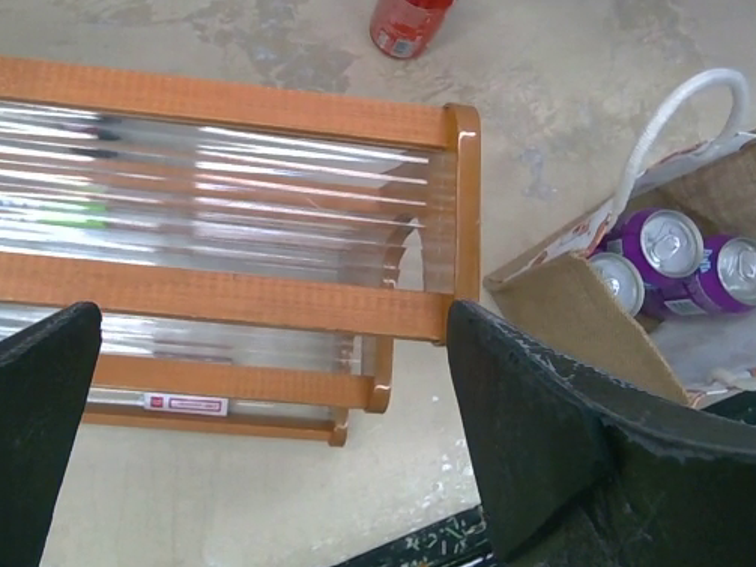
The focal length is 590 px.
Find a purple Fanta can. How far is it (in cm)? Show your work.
Pixel: (737, 278)
Endpoints: (708, 238), (713, 314)
Apparent size = √((713 − 708)² + (314 − 238)²) = 76 px
Physical size ≈ 6.1 cm
Distance from the camera = focal length × physical size ÷ apparent size = 590 × 6.1 ÷ 76 = 47.4 cm
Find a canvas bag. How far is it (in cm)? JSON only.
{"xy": [720, 181], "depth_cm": 50.0}
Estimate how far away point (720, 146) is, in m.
0.46
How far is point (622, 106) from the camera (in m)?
0.61
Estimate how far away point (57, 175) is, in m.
0.25
